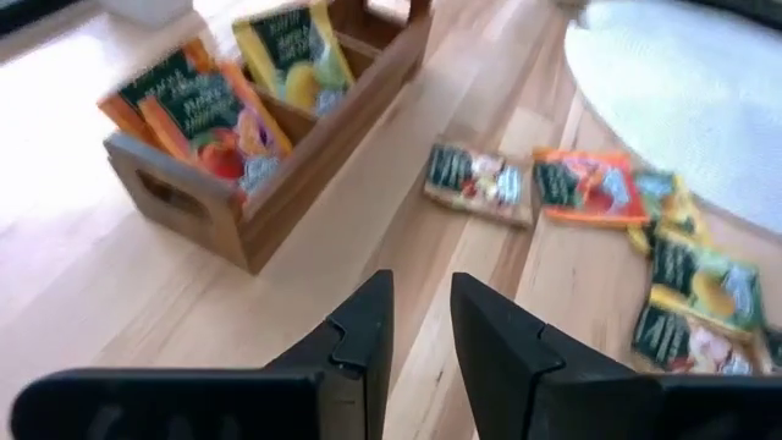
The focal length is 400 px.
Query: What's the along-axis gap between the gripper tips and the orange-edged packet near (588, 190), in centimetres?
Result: 18.8 centimeters
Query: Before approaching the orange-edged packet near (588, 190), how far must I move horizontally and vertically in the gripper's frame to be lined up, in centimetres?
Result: Right by 13.3 centimeters, down by 2.1 centimeters
